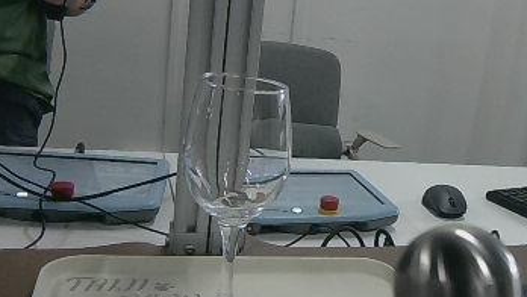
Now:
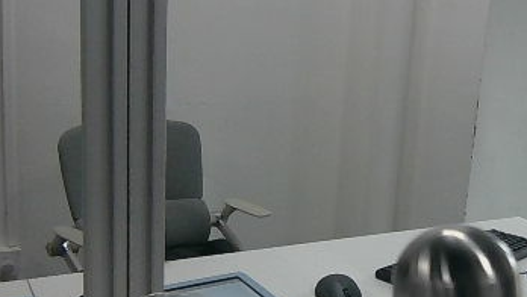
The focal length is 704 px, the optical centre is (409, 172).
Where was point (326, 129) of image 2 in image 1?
[466, 78]
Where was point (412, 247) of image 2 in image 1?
moved
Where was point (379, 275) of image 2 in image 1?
[490, 196]
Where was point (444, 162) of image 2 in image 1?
out of view
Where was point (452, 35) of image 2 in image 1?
out of view
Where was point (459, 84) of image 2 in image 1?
out of view
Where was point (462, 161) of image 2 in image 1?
out of view
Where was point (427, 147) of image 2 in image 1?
out of view
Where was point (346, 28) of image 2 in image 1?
out of view
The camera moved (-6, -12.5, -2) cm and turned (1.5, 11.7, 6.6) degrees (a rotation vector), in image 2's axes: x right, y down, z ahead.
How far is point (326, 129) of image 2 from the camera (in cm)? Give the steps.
Same point in image 1: (466, 78)
Lens distortion: small
Corrected for the turn = (466, 78) rotated by (-1.5, -11.7, -6.6) degrees = (312, 99)
Disparity in y = 99 − 129 = -30 px
Pixels from centre = 99 − 172 = -73 px
Depth = (focal length × move down − pixels from centre × move ahead) / disparity = (704 × (-12.5) − (-73) × (-2)) / (-30) = (-8800 − 146) / (-30) = -8946 / (-30) = 298.2 cm
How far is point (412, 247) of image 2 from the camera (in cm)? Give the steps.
Same point in image 1: it moved, so can't triangulate
Depth ≈ 11.2 cm
